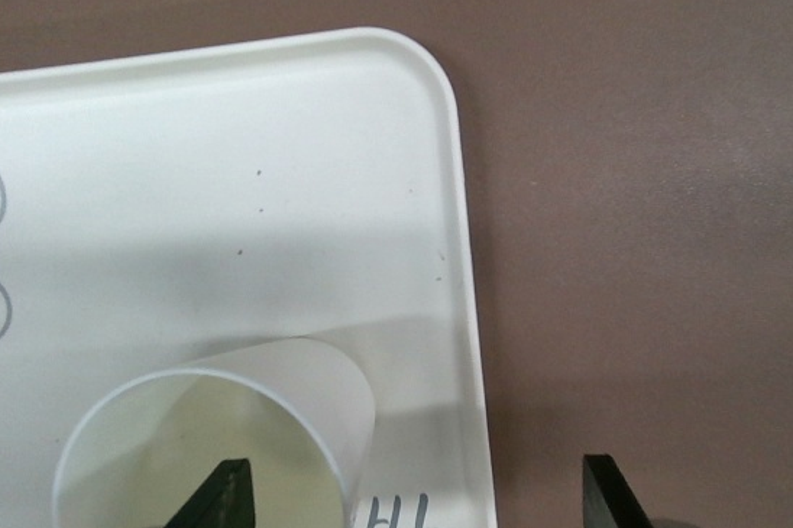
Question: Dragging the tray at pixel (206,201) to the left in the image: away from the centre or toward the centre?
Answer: Away from the centre

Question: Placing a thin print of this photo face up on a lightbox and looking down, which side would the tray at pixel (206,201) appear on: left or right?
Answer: Left

